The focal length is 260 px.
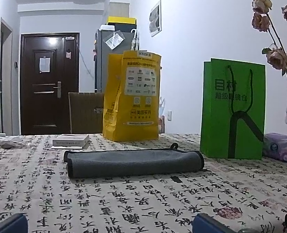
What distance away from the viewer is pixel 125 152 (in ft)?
2.00

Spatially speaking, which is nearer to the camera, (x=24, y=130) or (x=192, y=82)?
(x=192, y=82)

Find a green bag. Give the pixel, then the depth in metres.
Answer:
[234, 110], 0.676 metres

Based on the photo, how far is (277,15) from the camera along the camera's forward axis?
1022 mm

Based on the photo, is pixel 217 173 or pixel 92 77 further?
pixel 92 77

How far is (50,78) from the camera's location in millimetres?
4707

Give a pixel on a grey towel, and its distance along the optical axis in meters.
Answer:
(134,163), 0.503 meters

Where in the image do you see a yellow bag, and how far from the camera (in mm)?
[133,98], 846 mm

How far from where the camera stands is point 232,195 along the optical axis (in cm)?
40.9

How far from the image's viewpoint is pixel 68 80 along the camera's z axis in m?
4.80

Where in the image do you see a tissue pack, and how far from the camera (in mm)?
(283, 146), 661 mm

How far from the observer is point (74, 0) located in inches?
172.68

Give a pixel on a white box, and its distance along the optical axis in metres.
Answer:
(71, 140), 0.737 metres

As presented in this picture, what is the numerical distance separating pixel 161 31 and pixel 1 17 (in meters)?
2.43

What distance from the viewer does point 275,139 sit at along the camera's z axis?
691mm

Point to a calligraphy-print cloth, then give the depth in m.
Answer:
(112, 199), 0.380 m

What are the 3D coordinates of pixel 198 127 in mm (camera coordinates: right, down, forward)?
(398, 76, 1844)

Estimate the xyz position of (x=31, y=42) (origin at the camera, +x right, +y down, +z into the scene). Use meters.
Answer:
(-2.134, -1.524, 4.598)

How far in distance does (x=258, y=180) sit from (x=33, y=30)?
5.08 m

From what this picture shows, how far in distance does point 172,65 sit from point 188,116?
1.822 ft

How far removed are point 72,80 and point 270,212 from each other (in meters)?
4.81

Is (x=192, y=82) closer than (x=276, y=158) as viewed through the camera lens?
No

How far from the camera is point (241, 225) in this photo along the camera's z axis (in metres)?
0.30
